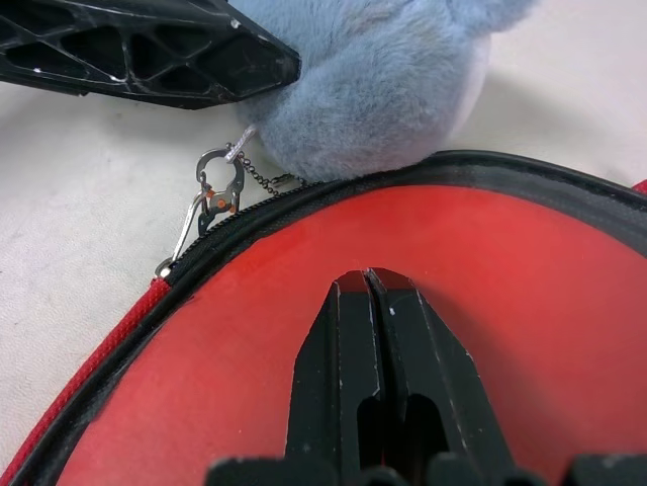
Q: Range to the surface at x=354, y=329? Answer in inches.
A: 3
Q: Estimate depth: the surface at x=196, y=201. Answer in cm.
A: 13
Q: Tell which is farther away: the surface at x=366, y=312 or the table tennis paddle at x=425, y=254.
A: table tennis paddle at x=425, y=254
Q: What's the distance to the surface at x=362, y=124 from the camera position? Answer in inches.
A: 4
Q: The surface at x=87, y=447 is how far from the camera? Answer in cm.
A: 9
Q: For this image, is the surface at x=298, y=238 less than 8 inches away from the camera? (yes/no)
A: Yes.
